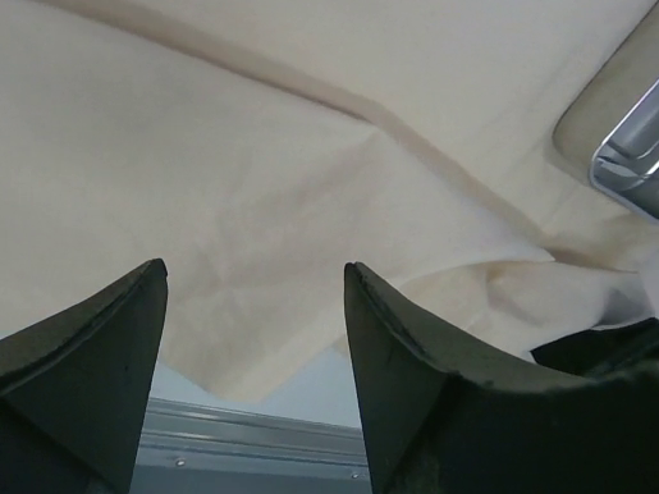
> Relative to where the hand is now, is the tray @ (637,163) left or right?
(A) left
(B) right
(B)
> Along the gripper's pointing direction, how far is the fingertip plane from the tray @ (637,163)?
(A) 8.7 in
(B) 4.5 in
(A)
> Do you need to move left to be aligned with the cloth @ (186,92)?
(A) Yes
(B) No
(A)
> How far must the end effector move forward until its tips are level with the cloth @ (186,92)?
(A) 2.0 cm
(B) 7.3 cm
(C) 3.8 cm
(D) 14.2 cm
(D)
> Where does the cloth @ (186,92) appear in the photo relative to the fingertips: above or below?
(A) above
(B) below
(A)
